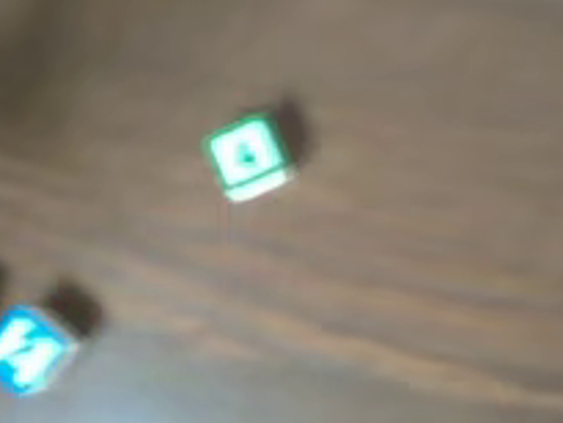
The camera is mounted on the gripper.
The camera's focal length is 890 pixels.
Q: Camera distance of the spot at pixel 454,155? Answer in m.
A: Approximately 0.437 m
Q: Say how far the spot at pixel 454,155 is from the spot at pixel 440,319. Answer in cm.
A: Approximately 8.1 cm
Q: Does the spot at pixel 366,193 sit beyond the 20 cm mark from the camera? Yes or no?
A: Yes
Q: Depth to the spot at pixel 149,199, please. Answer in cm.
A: Approximately 45.0 cm
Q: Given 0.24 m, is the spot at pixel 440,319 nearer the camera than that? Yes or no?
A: No
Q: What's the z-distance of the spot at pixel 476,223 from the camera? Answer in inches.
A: Approximately 17.0 in
